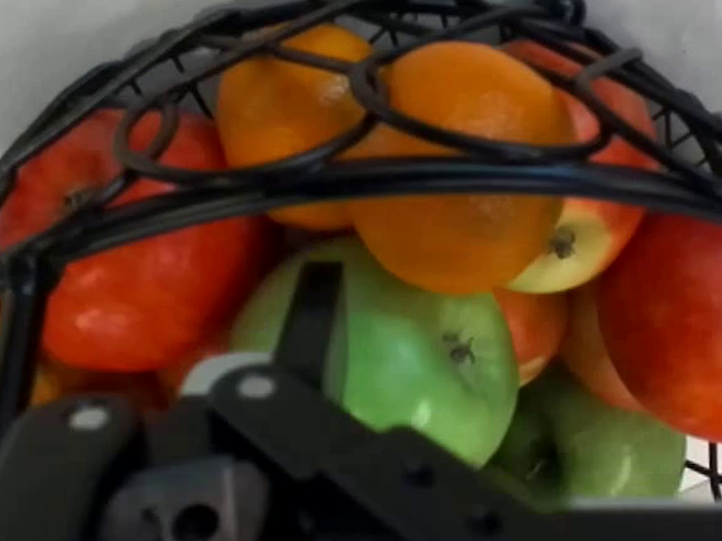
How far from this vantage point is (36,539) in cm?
9.3

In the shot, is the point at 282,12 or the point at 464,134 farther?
the point at 282,12

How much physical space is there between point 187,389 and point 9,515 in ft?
0.109

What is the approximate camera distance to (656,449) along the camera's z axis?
1.006 feet

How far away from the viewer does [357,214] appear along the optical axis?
0.607 feet

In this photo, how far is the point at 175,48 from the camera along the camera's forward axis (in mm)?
228

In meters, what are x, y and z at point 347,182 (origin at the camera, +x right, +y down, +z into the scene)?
(-0.002, -0.015, 0.156)

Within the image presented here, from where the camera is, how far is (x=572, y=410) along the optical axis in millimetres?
306

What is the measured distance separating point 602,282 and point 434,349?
0.065 m

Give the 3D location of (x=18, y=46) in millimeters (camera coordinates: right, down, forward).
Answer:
(-94, -62, 258)

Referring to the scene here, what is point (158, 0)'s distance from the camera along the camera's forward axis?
0.814ft

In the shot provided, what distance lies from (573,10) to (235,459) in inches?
6.91

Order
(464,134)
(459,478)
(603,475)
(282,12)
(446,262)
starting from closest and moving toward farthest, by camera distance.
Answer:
(459,478) → (464,134) → (446,262) → (282,12) → (603,475)

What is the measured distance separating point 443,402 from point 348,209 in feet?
0.155

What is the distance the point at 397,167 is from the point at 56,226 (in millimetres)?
59

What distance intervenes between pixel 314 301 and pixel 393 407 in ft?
0.204

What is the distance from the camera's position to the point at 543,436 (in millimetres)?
314

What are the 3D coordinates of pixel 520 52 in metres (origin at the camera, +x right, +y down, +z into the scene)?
(0.038, -0.052, 0.215)

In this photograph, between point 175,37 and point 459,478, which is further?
point 175,37

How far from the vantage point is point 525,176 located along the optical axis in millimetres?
154

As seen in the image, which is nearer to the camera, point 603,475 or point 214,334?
point 214,334

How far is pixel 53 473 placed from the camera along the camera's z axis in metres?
0.102

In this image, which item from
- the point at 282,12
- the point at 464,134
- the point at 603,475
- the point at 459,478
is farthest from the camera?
the point at 603,475
